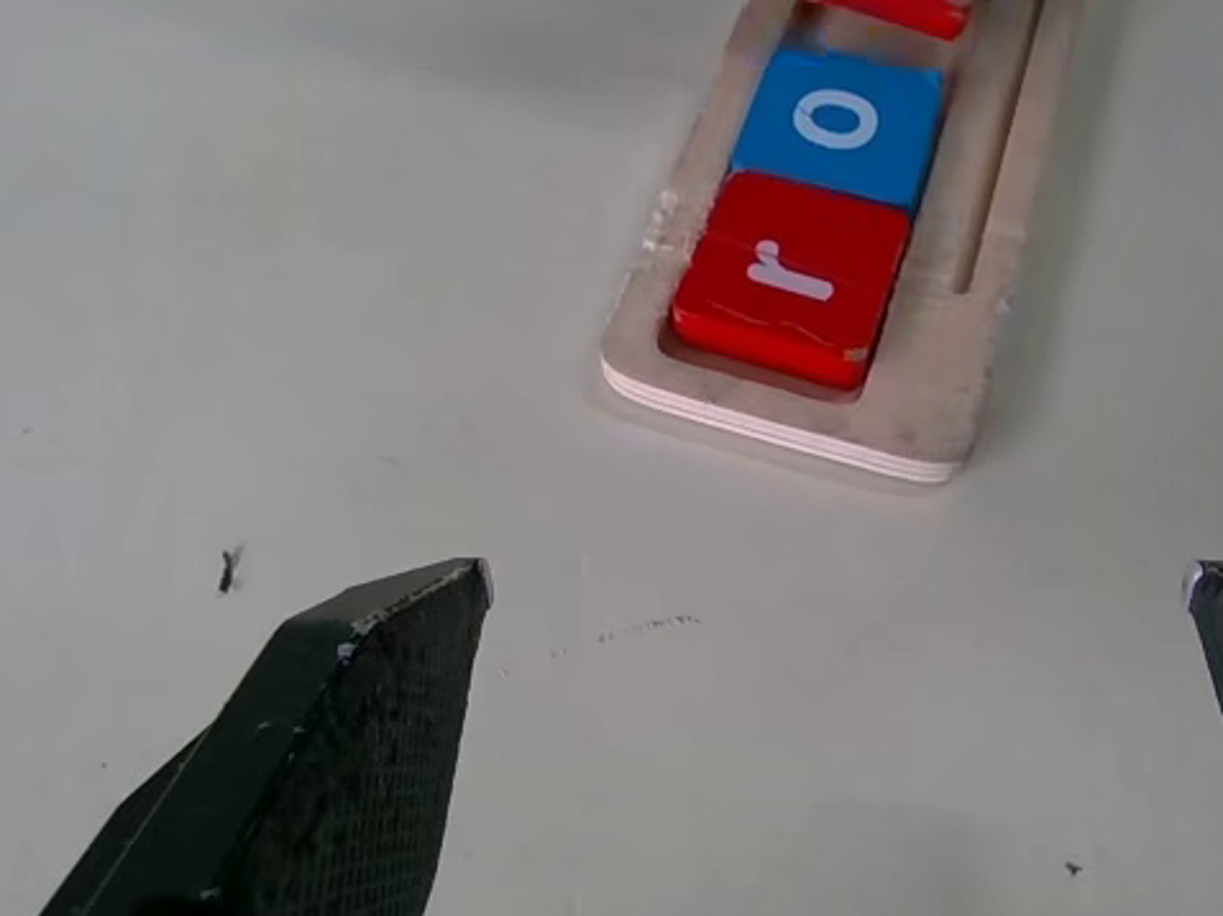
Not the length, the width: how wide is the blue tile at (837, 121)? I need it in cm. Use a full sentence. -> The width of the blue tile at (837, 121) is 3.1 centimetres.
